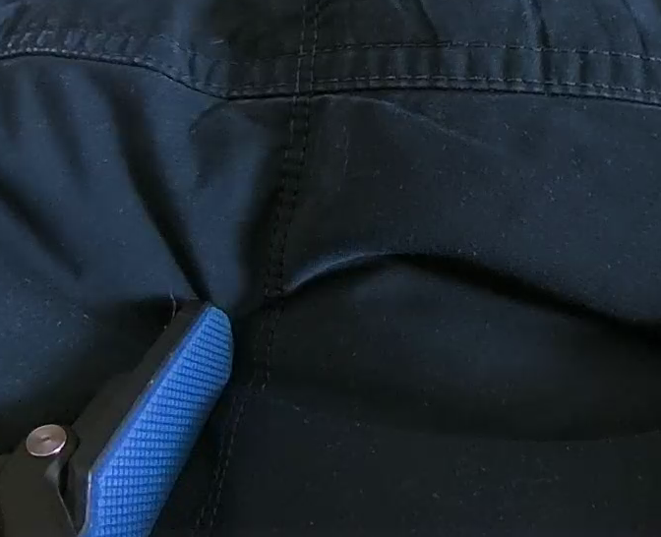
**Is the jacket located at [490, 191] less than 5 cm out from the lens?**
Nope.

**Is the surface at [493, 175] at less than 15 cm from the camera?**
Yep.

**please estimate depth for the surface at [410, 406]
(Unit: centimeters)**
10.5

